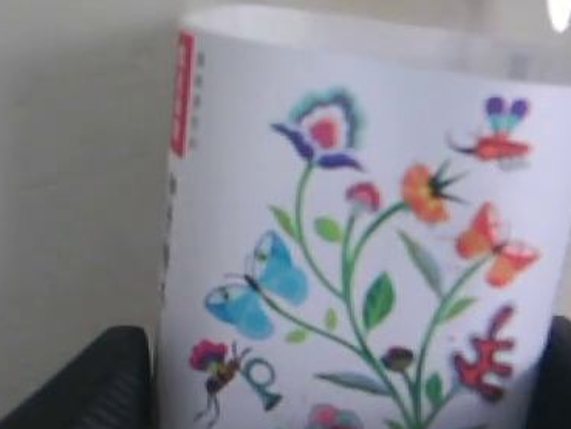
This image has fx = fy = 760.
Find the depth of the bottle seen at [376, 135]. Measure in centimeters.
approx. 8.8 centimeters
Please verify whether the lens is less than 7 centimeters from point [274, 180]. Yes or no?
no
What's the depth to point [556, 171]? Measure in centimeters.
approx. 9.2 centimeters
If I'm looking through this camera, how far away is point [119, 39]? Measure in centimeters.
approx. 17.6 centimeters
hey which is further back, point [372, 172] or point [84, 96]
point [84, 96]
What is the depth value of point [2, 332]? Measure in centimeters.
approx. 20.7 centimeters
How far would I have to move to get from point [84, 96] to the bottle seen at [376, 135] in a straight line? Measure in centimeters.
approx. 11.2 centimeters
